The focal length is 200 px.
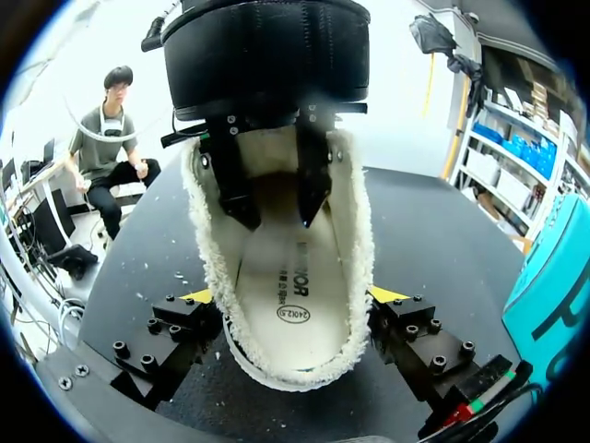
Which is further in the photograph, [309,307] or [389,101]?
[389,101]

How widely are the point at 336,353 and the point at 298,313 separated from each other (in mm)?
29

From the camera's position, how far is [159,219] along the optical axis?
182mm

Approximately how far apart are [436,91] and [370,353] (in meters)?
2.200

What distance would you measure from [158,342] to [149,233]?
0.158 m

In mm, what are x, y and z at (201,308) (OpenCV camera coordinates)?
(-42, 40, 73)

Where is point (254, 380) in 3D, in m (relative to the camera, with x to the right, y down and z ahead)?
(-0.022, 0.089, 0.078)

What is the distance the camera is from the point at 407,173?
1.292ft

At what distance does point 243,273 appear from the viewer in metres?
0.111

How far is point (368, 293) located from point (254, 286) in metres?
0.061

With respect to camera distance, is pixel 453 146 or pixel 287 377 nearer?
pixel 287 377

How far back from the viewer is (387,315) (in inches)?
2.64

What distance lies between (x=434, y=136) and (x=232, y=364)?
54.2cm

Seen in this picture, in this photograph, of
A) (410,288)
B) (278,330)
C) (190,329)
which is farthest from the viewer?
(410,288)

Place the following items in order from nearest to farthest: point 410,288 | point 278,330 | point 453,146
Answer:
point 278,330 → point 410,288 → point 453,146

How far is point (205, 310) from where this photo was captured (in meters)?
0.075

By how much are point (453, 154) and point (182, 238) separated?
2.090 m

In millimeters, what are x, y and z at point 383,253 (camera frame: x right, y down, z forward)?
(85, 34, 176)

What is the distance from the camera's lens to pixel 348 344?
0.220 feet

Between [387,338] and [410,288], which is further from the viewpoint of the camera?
[410,288]

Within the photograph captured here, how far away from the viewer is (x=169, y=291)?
11.6cm

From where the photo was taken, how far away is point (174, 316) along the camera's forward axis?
0.200 feet

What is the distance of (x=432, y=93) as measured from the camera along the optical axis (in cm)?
124.7
